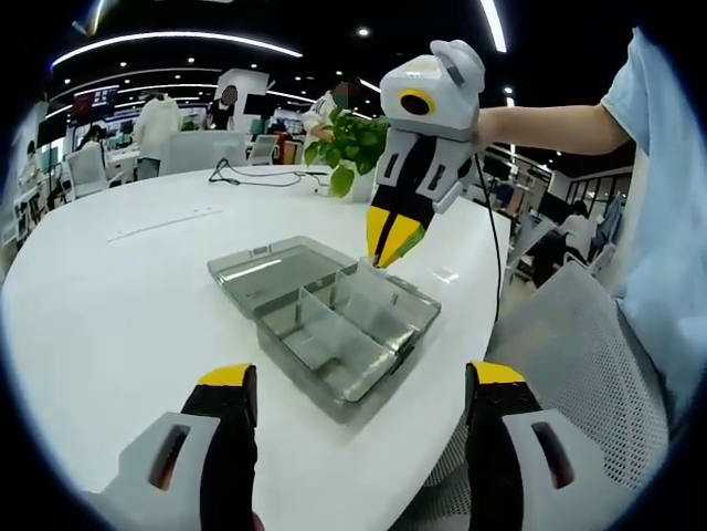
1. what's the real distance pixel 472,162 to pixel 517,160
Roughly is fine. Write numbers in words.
Five hundred seventy centimetres
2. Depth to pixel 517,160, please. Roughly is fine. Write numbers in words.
Four hundred four centimetres
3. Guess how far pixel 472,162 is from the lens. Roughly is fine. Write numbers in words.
Seventeen centimetres
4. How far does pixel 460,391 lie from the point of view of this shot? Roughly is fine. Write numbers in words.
Twenty centimetres
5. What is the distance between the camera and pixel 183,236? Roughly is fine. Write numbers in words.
Thirty-three centimetres
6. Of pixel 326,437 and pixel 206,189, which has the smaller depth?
Pixel 326,437
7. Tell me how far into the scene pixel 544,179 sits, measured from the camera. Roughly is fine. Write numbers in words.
Three hundred seventy-eight centimetres
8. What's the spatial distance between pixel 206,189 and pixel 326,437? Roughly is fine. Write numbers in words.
Seventy-three centimetres
